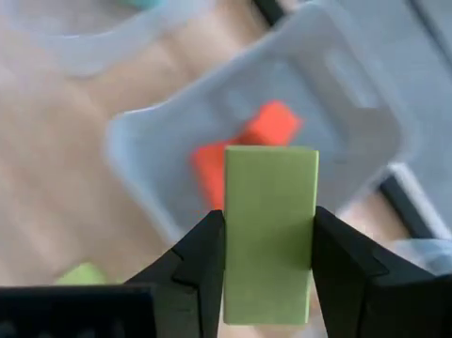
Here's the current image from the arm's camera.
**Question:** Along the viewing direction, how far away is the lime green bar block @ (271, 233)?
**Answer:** ~95 mm

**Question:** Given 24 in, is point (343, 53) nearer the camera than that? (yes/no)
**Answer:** yes

